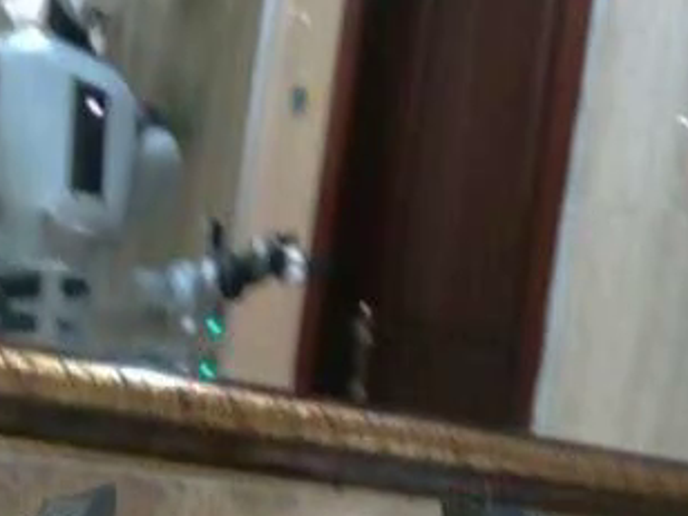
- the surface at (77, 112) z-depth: 107.2 cm.
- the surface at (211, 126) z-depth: 76.4 cm.
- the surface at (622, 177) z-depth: 105.9 cm.
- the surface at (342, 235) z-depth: 169.4 cm.
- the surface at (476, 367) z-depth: 122.9 cm.
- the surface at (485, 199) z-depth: 134.2 cm.
